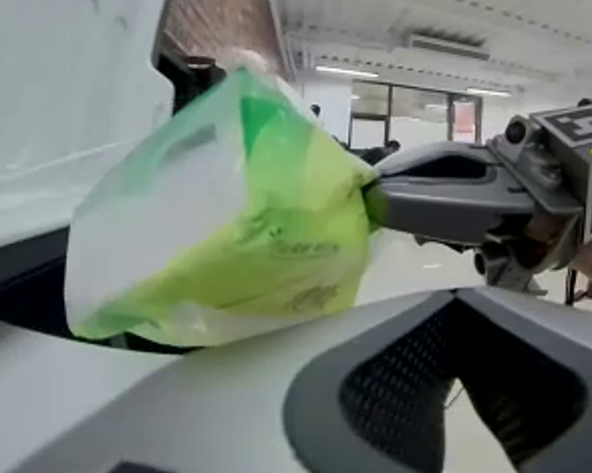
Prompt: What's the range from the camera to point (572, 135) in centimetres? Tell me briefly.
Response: Approximately 13.2cm.

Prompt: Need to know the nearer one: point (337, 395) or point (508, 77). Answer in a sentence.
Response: The closer one is point (337, 395).

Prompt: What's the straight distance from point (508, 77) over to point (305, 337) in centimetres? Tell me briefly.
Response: About 514.5cm apart.

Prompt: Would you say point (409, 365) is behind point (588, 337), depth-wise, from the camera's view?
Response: Yes

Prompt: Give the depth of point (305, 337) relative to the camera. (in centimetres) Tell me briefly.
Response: Estimated at 9.1cm.

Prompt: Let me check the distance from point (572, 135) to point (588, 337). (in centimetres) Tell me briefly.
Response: About 15.7cm.

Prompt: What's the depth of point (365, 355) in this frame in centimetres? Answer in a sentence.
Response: I'd estimate 8.0cm.

